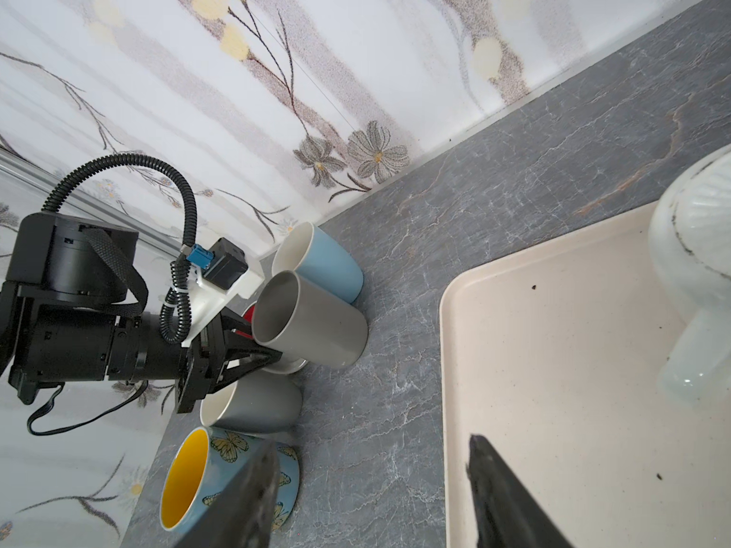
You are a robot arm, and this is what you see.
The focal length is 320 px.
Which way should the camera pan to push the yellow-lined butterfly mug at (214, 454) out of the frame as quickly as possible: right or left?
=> right
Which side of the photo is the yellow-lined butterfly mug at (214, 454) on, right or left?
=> left
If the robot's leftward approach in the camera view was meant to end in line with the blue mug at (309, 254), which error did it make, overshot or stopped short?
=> stopped short
